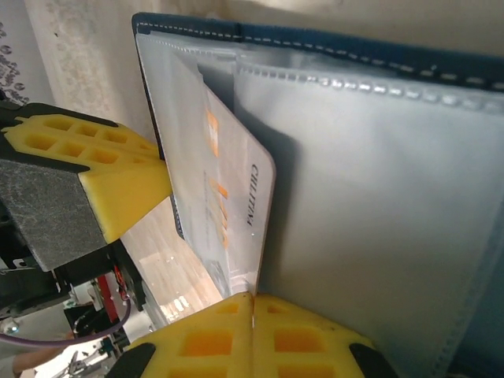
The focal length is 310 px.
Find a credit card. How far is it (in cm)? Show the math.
Pixel: (223, 201)
Edges: (196, 65), (250, 291)
Size in pixels = sqrt((250 - 196)**2 + (291 - 65)**2) = 232 px
Real size ~ 6.4 cm
Distance from the camera = focal length * real size / size in pixels = 310 * 6.4 / 232 = 8.6 cm
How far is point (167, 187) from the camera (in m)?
0.141
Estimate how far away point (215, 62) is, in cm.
7.1
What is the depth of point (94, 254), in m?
0.392
